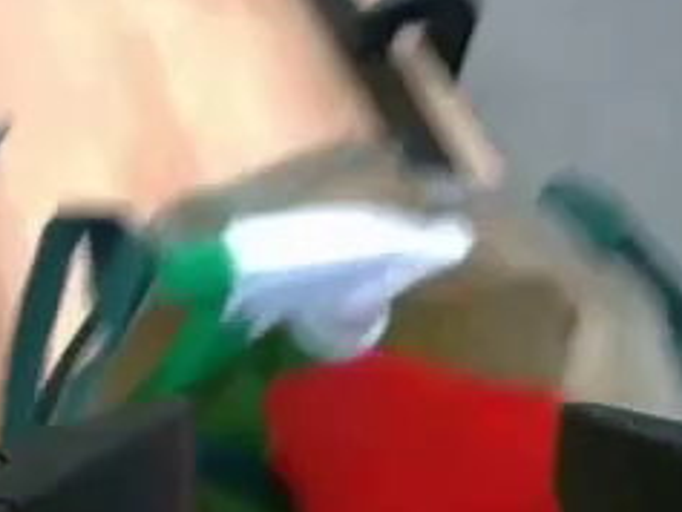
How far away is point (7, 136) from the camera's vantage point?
0.440 meters

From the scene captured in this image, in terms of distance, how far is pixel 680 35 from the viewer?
76.63 inches

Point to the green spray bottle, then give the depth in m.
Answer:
(294,291), 0.227 m

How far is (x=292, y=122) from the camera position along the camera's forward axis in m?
0.470

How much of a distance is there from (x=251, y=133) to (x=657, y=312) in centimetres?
25.3

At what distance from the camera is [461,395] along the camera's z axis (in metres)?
0.234

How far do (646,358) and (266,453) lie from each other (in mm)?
105

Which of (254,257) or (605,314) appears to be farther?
(605,314)

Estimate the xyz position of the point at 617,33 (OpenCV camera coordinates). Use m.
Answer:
(0.553, -0.448, 1.926)

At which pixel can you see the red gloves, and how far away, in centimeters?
[418, 487], 22.8 centimeters

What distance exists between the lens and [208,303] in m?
0.216

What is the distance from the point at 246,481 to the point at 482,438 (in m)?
0.069

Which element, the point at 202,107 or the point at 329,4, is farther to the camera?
the point at 329,4

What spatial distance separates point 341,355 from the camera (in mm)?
256

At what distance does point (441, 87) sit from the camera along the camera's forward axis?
491 mm

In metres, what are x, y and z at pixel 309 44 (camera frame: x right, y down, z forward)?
(-0.018, -0.113, 0.505)

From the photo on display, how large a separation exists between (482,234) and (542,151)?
1.480 m

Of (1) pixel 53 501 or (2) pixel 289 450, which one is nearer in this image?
(1) pixel 53 501

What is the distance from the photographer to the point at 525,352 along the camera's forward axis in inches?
10.21
